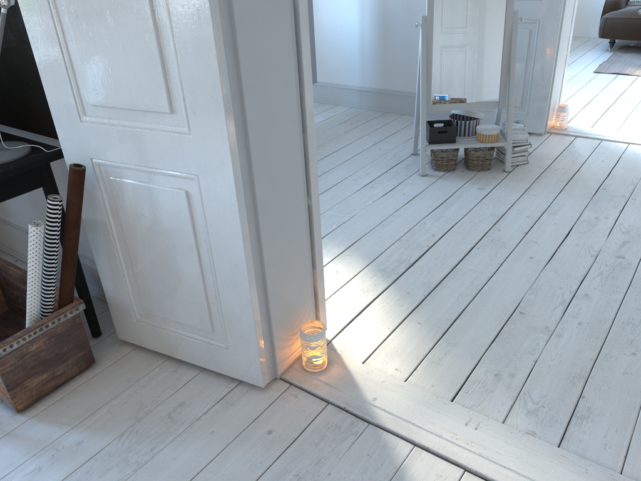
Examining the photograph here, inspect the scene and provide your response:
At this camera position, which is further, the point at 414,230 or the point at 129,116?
the point at 414,230

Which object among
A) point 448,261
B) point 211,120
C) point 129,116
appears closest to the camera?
point 211,120

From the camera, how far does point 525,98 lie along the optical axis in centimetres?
389

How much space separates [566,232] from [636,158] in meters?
1.20

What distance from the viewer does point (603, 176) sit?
328 centimetres

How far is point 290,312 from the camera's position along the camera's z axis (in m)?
1.88

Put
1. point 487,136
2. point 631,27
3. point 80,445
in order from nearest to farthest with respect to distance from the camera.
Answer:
point 80,445 < point 487,136 < point 631,27

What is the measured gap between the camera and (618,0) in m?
6.11

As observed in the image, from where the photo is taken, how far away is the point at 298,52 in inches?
63.2

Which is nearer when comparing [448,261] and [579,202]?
[448,261]

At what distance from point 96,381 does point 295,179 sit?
3.36 feet

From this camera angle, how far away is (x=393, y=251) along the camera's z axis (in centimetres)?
265

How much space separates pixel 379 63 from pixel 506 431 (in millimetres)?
3571

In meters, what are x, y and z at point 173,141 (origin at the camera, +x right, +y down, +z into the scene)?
(-0.40, -0.30, 1.53)

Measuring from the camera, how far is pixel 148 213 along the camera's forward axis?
5.64ft

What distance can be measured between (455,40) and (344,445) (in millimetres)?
2485

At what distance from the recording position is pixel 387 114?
4.61 meters

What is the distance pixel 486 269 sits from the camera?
2.47m

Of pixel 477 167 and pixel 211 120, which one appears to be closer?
pixel 211 120

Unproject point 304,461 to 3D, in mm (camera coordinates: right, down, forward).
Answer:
(-47, 617, 1622)

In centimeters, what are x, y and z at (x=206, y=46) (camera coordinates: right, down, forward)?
(-27, -49, 133)

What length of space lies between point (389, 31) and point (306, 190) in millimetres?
3065

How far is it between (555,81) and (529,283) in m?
2.12
